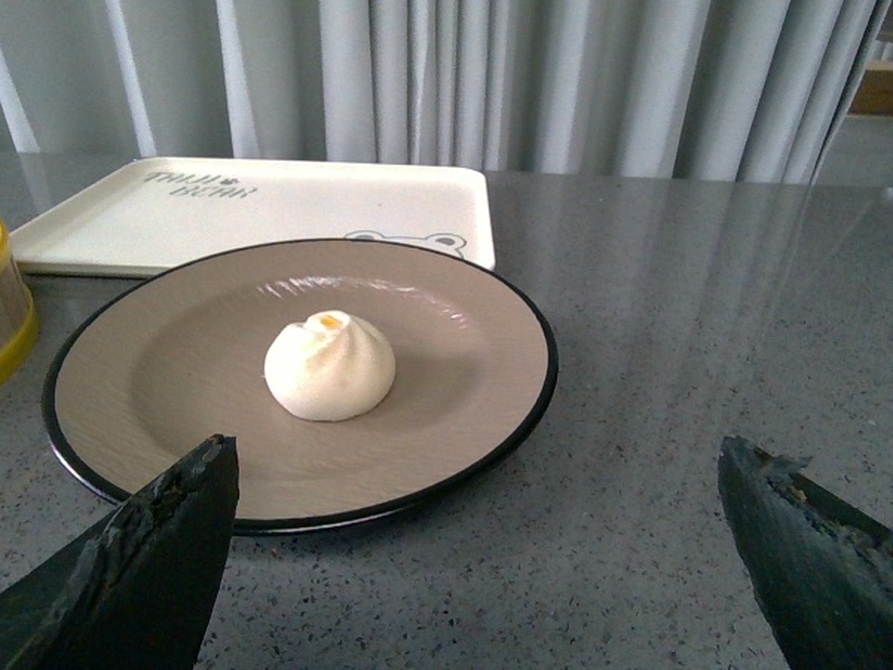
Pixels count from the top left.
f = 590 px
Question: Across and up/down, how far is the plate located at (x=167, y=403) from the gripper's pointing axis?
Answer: left 0.123 metres; down 0.098 metres

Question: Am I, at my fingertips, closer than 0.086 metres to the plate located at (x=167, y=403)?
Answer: no

